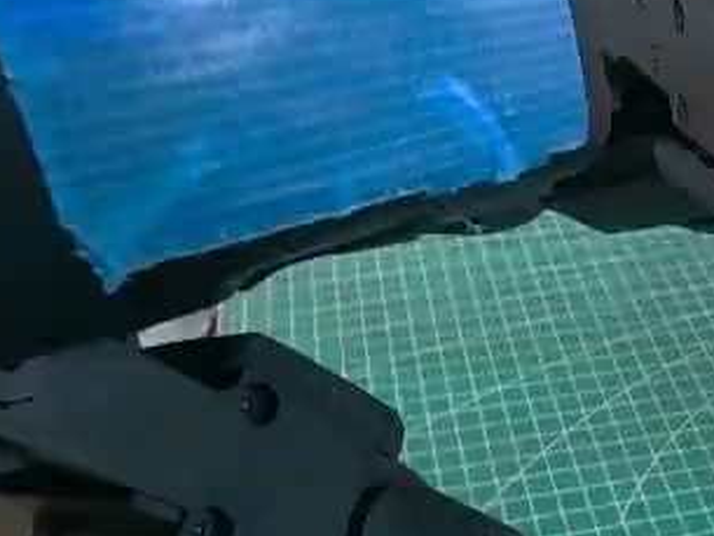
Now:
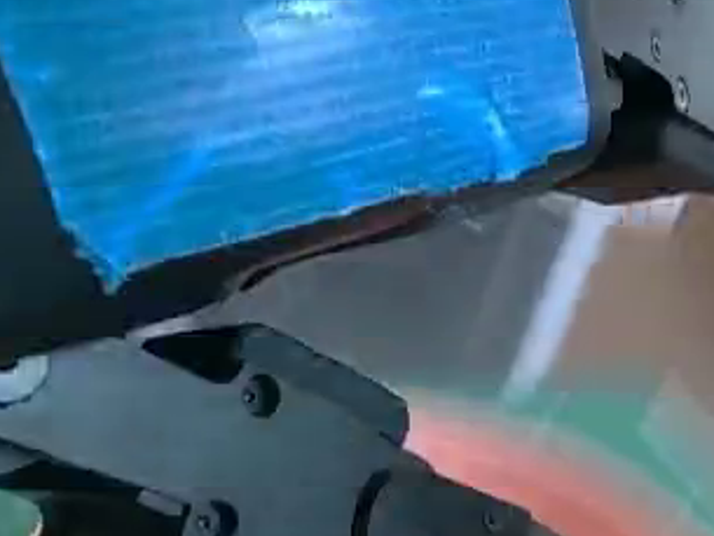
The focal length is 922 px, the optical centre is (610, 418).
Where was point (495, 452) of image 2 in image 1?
out of view
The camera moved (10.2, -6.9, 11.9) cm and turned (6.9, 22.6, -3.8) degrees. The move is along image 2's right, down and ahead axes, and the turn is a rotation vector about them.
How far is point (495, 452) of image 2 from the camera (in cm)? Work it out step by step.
Same point in image 1: out of view, so can't triangulate
Depth: about 29.3 cm
